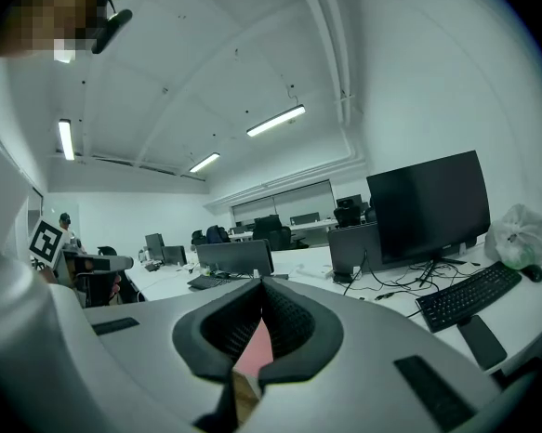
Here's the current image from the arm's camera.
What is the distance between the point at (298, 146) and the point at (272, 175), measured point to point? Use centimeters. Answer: 109.9 centimeters or so.
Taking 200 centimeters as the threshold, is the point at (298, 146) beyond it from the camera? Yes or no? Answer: yes
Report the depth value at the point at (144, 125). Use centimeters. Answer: About 194.6 centimeters.
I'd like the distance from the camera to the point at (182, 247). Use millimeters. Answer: Maybe 1455 millimeters.
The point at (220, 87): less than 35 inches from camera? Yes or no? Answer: no
